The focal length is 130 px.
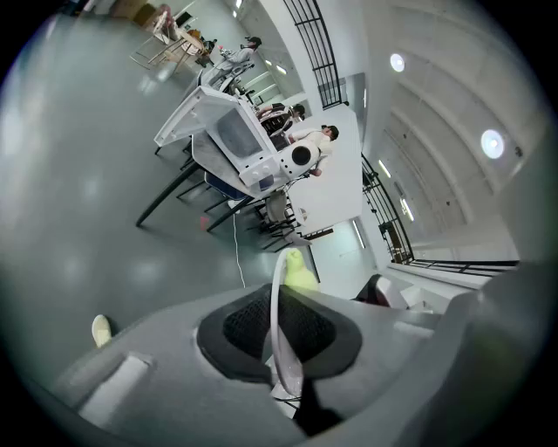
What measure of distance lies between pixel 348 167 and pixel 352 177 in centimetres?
31.0

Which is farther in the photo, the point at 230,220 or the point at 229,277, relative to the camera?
the point at 230,220

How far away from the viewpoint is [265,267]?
2049 mm

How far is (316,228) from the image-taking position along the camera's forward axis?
312.7 centimetres

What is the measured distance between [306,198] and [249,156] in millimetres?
2616

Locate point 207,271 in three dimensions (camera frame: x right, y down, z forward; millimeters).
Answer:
(-638, 444, 1077)

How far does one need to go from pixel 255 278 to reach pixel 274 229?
1029 mm

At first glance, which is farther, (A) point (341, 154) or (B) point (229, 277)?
(A) point (341, 154)

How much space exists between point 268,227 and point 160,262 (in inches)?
74.21

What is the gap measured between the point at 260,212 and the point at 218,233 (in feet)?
4.191

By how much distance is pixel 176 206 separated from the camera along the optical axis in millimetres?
1020

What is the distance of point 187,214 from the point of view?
43.50 inches

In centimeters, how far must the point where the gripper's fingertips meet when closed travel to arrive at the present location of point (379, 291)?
12.8

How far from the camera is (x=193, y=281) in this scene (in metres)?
0.909

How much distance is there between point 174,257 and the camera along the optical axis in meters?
0.846

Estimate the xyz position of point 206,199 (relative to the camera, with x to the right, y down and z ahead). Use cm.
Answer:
(-84.1, -27.8, 141.8)

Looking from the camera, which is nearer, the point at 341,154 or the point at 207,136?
the point at 207,136

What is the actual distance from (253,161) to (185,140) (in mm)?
1413

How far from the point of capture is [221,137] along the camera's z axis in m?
0.641

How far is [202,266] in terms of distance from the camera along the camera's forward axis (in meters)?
1.051

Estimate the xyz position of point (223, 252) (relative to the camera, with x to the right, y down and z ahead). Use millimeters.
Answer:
(-600, 326, 1373)

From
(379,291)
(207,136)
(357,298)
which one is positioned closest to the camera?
(379,291)

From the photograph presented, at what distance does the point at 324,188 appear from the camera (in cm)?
310.8

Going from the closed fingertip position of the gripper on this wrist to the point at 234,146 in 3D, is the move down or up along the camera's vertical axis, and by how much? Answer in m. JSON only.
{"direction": "up", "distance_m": 0.529}

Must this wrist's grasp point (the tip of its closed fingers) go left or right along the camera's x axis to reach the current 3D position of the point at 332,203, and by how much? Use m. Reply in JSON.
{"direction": "right", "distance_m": 1.317}

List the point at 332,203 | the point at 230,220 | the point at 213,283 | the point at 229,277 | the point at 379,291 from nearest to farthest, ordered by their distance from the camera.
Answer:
the point at 379,291 → the point at 213,283 → the point at 229,277 → the point at 230,220 → the point at 332,203

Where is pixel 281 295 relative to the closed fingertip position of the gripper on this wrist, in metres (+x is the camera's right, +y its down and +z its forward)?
(-0.005, 0.006, -0.011)
